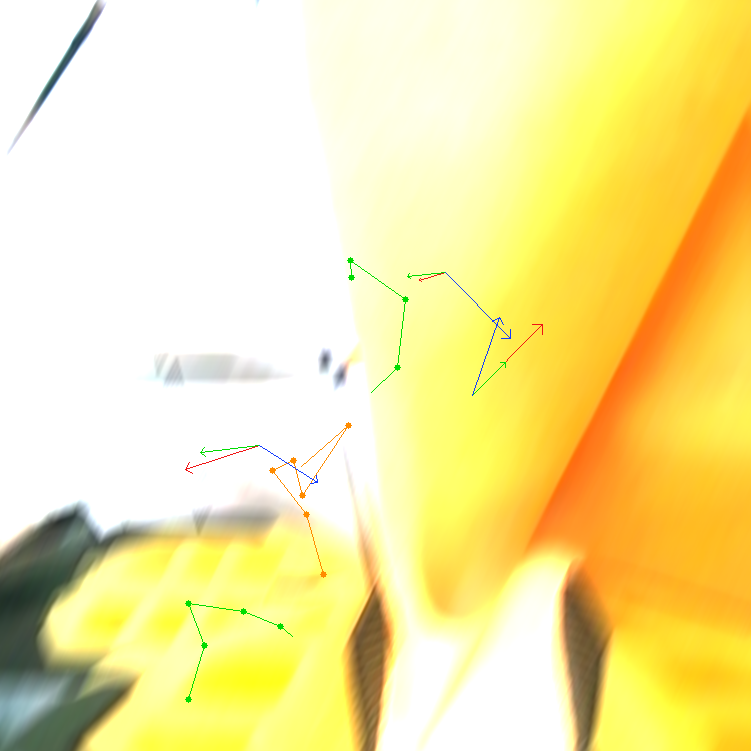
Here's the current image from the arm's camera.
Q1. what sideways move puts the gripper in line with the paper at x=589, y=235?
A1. 12 mm to the right.

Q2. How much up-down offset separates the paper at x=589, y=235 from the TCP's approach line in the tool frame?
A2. 57 mm up.

